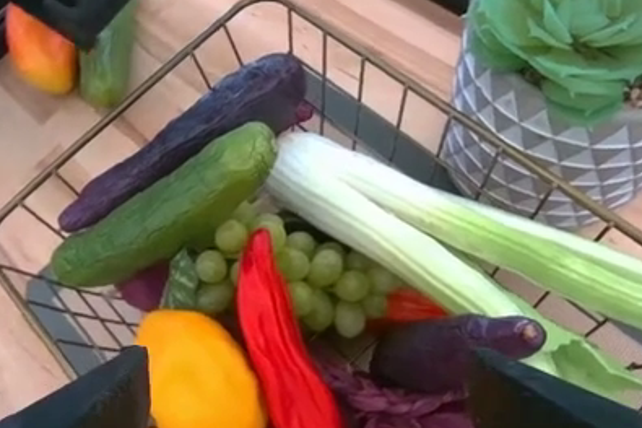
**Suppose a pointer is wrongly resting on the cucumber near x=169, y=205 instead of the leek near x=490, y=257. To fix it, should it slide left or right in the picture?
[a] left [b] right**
b

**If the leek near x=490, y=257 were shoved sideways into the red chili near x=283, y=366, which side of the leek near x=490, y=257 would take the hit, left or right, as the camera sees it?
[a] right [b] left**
b

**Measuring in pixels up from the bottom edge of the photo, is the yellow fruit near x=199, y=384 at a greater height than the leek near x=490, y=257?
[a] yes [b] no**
b

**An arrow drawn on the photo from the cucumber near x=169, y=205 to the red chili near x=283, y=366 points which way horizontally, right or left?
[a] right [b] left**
a

